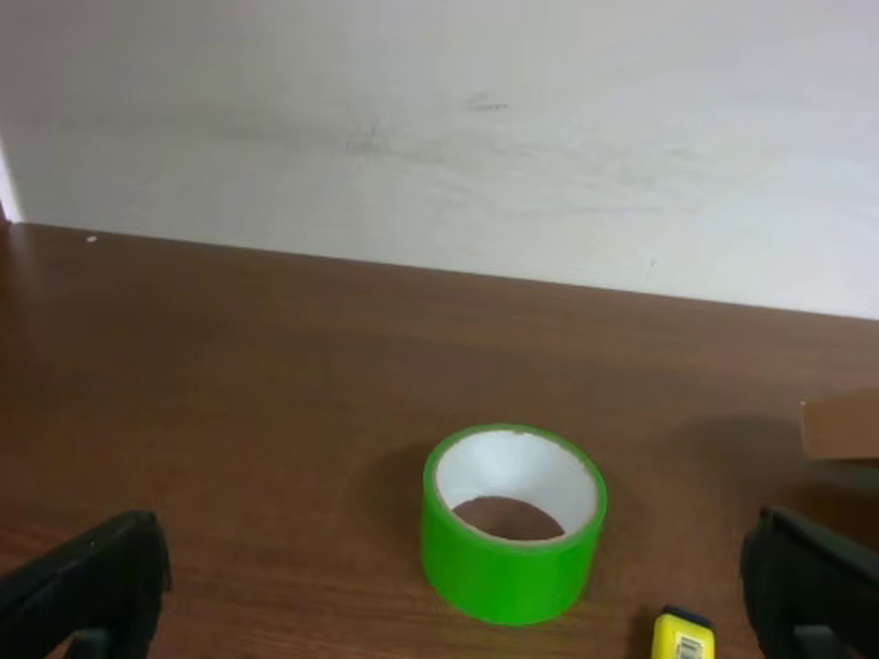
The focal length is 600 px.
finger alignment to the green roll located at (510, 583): 0.020m to the right; 0.143m down
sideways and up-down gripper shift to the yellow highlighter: 0.095m to the right; 0.165m down
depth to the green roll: 0.262m
